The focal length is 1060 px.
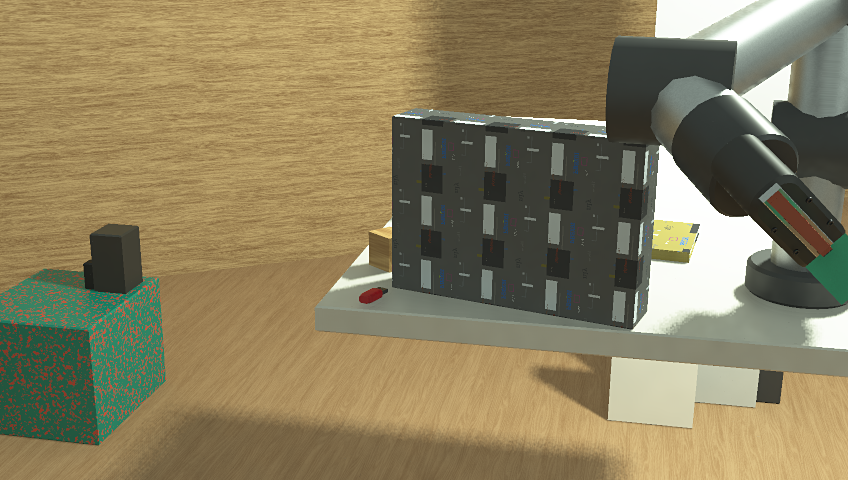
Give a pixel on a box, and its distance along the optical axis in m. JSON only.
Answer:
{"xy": [523, 214], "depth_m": 1.110}

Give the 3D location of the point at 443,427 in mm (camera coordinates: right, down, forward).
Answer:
(51, 486, 2748)

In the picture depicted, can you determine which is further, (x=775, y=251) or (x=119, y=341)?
(x=119, y=341)

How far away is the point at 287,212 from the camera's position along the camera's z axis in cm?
397.8

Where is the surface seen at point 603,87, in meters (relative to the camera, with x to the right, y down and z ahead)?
(0.737, -0.626, 4.349)

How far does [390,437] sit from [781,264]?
1661 mm

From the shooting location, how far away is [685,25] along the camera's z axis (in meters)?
2.62

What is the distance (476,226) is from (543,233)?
0.249 feet

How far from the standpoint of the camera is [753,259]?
120.4cm

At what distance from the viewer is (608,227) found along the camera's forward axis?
107.2 centimetres

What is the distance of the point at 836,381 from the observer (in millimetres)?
3040

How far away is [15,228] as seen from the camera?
11.874 ft

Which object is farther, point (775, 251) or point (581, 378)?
point (581, 378)

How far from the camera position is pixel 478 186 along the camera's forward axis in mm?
1124

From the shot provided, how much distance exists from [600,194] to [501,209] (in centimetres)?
11.0

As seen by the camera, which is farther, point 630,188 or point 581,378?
point 581,378

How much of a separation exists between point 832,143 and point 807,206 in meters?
0.41

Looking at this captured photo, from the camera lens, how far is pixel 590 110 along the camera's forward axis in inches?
171.49
